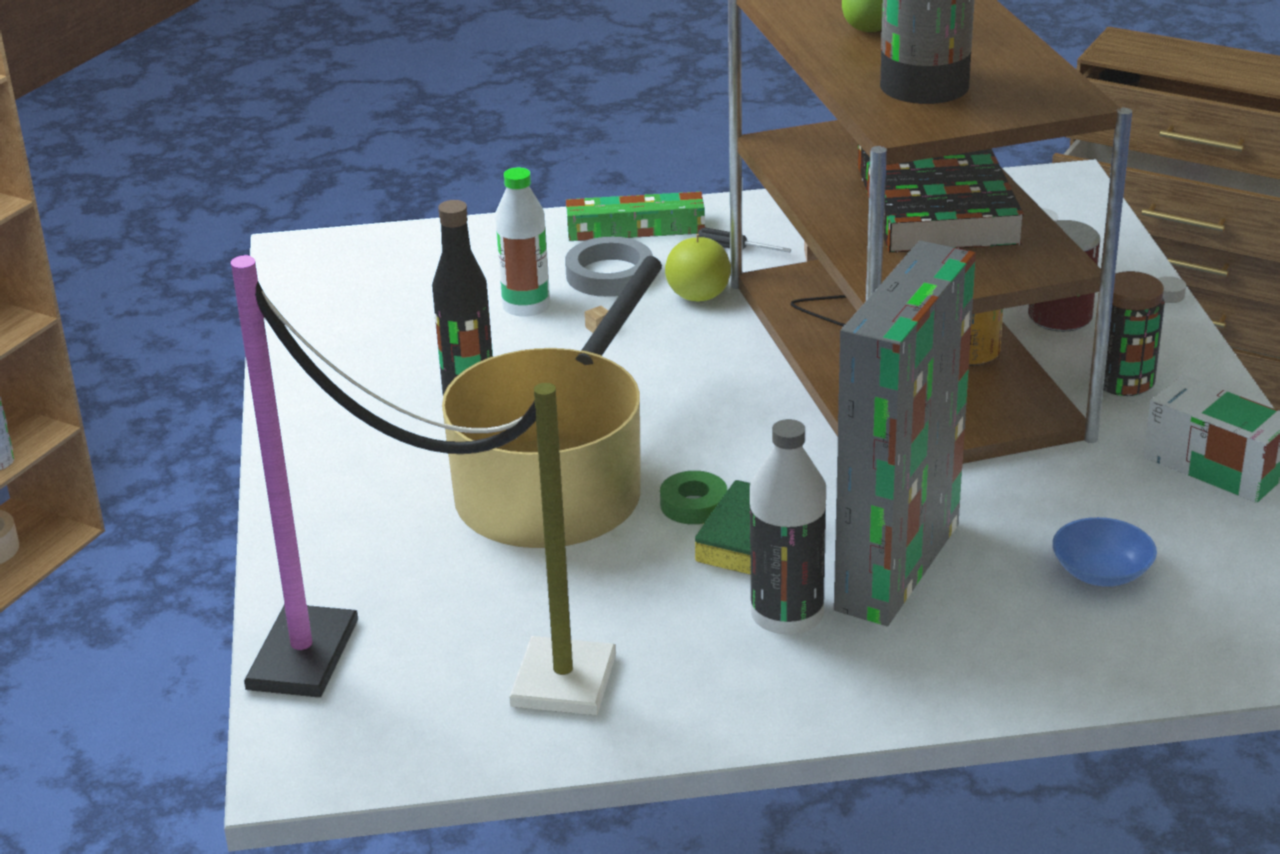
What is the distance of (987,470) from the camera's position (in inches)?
86.58

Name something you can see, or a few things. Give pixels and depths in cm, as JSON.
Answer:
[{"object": "screwdriver", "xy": [725, 240], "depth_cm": 261.0}, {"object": "book", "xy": [947, 202], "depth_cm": 220.2}]

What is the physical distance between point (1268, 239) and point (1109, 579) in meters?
1.74

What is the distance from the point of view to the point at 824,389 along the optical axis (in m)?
2.31

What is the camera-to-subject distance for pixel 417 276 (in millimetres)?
2586

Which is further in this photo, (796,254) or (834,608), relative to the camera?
(796,254)

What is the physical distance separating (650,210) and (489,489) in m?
0.66

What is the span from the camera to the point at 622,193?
15.371 ft

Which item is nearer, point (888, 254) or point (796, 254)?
point (888, 254)

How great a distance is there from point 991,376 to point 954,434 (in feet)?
1.01

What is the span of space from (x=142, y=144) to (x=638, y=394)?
10.303ft

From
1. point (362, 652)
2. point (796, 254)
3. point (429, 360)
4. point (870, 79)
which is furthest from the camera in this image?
point (796, 254)

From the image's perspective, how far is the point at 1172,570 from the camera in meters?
2.05

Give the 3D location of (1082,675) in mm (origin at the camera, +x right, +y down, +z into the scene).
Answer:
(402, 226, 1921)

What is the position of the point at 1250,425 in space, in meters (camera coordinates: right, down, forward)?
(0.613, -0.002, 2.124)

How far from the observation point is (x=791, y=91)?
5110mm

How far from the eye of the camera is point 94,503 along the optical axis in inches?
142.98

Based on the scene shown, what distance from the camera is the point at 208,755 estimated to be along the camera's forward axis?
317.6 cm
